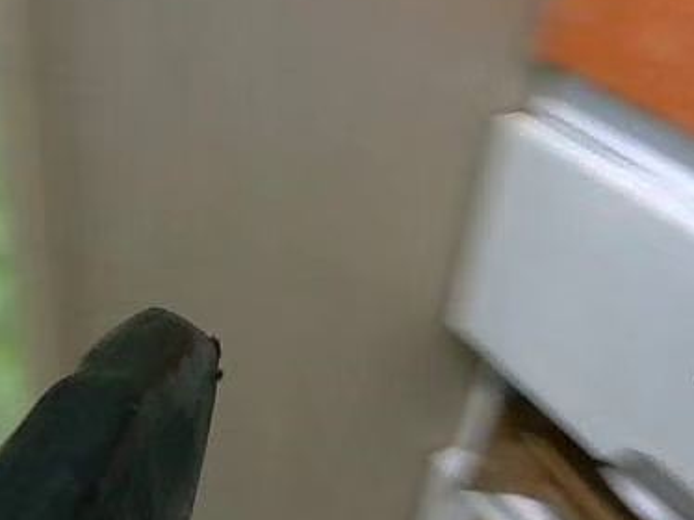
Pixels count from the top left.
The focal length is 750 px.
Estimate, in the real 3D scene, the distance from the spot at (192, 32) to the spot at (529, 359). Answer in centimeters. They're about 23.5 cm apart.
Need to know how much deeper the spot at (500, 216) is than the spot at (236, 2). Answer in centimeters. I'd say 9.1 cm.
Tell me if the spot at (192, 32) is farther away than the spot at (487, 249). True or false? false
How far back from the lens is the spot at (290, 41), in centimeters? Around 33.2 cm.
